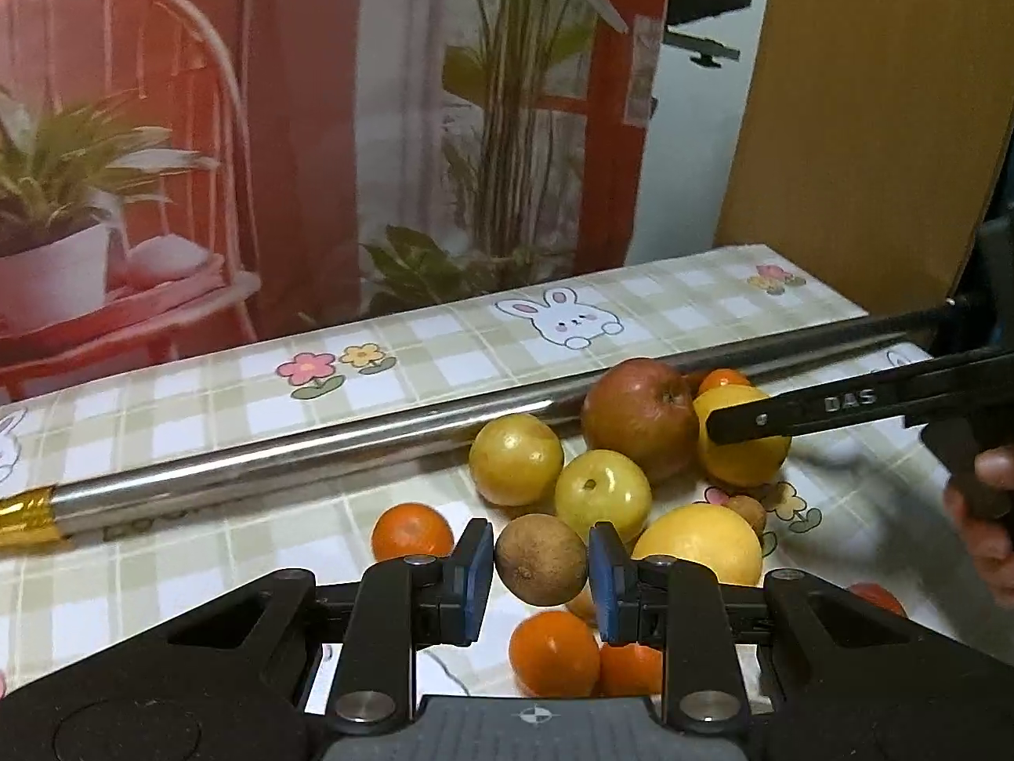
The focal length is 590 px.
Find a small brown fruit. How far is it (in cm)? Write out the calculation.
Location: (541, 556)
Endpoints: (541, 514), (541, 606)
Apparent span = 606 - 514 = 92 px
Actual span ~ 2.2 cm
Distance = focal length * actual span / apparent span = 590 * 2.2 / 92 = 14.1 cm
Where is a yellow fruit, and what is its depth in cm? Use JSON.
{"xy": [707, 534], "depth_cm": 22.7}
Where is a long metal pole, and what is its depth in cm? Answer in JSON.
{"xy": [258, 464], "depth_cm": 25.6}
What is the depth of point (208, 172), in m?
0.421
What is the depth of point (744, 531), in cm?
23.1
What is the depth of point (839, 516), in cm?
29.9
